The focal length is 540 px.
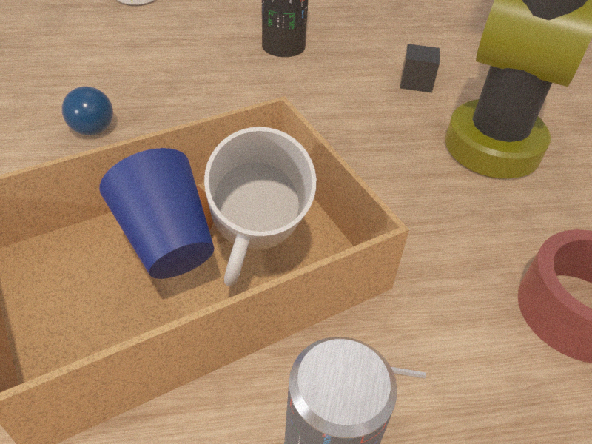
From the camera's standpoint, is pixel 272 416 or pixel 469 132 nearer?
pixel 272 416

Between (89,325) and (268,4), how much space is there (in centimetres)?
45.7

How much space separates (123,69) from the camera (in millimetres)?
691

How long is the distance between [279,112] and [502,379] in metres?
0.312

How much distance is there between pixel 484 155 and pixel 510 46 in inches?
4.46

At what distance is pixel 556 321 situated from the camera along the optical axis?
1.379ft

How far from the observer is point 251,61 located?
720 mm

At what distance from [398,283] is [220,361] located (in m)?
0.169

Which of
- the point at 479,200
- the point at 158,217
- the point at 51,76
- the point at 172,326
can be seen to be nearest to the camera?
the point at 172,326

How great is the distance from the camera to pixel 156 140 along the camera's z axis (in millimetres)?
486

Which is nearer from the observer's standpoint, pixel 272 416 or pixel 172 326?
pixel 172 326

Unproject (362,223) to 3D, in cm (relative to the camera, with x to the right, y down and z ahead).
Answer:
(5.7, 0.1, 46.7)

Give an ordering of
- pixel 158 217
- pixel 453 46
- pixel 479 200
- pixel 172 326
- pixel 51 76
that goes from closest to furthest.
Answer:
pixel 172 326
pixel 158 217
pixel 479 200
pixel 51 76
pixel 453 46

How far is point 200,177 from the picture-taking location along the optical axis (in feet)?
1.778

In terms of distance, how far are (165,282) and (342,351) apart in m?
0.230

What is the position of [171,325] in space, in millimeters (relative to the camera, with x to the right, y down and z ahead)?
(-80, 66, 349)

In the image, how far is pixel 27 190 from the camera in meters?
0.454

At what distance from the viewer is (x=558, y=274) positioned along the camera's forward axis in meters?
0.487

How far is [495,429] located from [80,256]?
36.2cm

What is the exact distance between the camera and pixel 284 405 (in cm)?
39.3

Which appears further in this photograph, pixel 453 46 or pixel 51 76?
pixel 453 46

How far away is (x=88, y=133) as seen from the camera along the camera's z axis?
0.578m

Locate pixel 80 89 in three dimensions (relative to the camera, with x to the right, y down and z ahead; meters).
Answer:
(-0.224, -0.137, 0.566)
